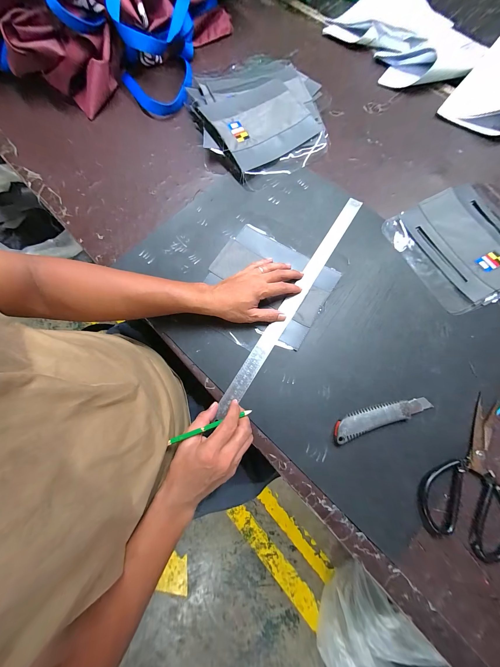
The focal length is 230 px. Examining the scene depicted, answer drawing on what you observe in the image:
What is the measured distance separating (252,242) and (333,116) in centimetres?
41.5

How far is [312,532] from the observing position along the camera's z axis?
0.980 metres

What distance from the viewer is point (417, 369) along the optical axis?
38.7cm

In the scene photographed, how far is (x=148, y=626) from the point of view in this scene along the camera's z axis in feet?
2.867

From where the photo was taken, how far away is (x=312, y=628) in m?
0.880

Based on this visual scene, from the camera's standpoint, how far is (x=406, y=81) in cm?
56.7

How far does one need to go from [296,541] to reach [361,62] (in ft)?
5.463

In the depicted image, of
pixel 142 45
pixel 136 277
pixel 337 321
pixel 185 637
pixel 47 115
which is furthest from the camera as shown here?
pixel 185 637

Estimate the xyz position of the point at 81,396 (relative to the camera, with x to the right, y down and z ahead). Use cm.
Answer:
(-17.8, 6.7, 23.8)

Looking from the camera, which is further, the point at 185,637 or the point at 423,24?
the point at 185,637

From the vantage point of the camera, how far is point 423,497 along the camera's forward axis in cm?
34.0

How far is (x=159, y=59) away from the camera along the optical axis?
60.2cm

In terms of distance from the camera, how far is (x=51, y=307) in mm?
329

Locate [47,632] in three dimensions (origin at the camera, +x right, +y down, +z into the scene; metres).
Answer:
(-0.148, 0.218, 0.165)

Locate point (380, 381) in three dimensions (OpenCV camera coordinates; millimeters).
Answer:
(221, 81, 380)

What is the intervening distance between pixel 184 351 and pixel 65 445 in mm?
205

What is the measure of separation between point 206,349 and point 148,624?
1.236m

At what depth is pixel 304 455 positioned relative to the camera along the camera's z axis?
353 millimetres

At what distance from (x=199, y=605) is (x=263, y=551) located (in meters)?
0.325

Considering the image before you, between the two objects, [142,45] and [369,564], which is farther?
[142,45]

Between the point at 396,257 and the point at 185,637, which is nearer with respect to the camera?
the point at 396,257

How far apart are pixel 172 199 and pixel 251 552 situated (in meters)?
1.335

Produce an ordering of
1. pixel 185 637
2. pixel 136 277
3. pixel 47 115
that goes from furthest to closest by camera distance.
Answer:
pixel 185 637, pixel 47 115, pixel 136 277
